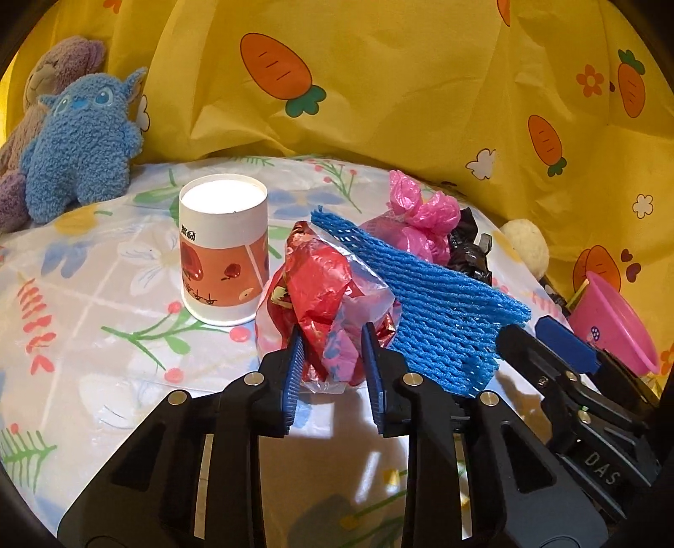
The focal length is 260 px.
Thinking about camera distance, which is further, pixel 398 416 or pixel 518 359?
pixel 518 359

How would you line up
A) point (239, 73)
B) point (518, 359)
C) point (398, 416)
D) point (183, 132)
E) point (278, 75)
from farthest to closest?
point (278, 75), point (239, 73), point (183, 132), point (518, 359), point (398, 416)

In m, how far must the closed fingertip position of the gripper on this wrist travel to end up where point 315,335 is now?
0.029

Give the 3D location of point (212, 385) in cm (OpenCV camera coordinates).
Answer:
(-7.0, 6.7, 12.5)

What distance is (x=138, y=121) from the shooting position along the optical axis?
0.233 metres

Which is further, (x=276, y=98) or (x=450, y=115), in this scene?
(x=276, y=98)

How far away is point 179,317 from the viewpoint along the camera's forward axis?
0.152 meters

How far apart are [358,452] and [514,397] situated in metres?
0.145

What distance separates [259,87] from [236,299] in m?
0.332

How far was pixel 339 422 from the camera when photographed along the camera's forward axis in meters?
0.127

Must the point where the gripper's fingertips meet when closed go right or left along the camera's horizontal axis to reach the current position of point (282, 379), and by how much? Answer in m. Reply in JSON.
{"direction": "left", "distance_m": 0.017}

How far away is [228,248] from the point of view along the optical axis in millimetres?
129

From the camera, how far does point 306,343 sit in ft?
0.358

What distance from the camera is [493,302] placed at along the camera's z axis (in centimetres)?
12.7

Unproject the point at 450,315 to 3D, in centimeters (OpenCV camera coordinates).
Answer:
(7.1, 2.8, 14.3)

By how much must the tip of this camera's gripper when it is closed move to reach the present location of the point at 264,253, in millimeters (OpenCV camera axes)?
(-42, -44, 21)

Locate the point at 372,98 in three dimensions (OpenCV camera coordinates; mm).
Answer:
(56, -244, 307)

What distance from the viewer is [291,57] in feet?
0.919

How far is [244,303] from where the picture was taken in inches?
6.13

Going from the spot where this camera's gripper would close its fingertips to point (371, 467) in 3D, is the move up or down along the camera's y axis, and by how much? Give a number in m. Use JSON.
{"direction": "down", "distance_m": 0.073}

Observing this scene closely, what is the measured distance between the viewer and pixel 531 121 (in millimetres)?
349

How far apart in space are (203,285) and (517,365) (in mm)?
176

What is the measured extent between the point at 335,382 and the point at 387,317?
41mm

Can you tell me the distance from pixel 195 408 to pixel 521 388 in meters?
0.241

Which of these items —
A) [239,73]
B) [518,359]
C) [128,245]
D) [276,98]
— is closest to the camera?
[518,359]

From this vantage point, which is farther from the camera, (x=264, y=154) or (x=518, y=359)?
(x=264, y=154)

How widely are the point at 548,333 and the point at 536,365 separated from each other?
8.4cm
